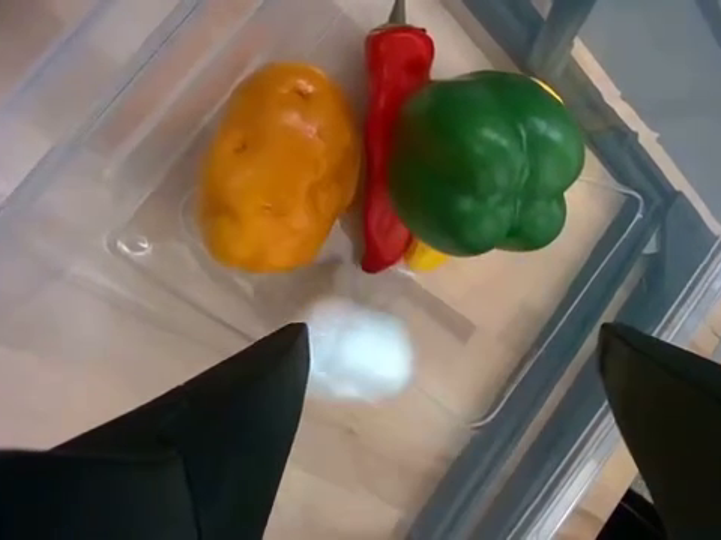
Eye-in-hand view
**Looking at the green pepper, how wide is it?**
approximately 8.1 cm

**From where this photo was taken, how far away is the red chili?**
approximately 22.6 cm

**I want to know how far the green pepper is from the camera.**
approximately 17.6 cm

